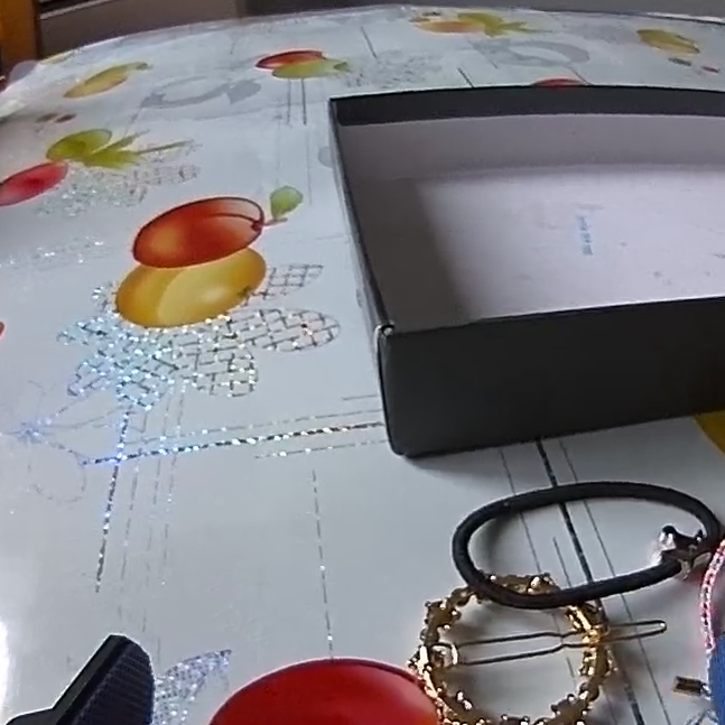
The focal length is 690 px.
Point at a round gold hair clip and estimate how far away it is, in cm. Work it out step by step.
Pixel: (434, 658)
Endpoints: (420, 639), (601, 691)
Span in pixels = √((601 - 420)² + (691 - 639)²) = 188 px
True span ≈ 3.7 cm
Depth = focal length × true span / span in pixels = 690 × 3.7 / 188 = 13.6 cm
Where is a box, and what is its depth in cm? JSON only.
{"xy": [572, 259], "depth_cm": 23.5}
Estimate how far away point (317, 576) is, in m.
0.151
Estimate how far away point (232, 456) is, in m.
0.176
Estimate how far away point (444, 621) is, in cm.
13.7
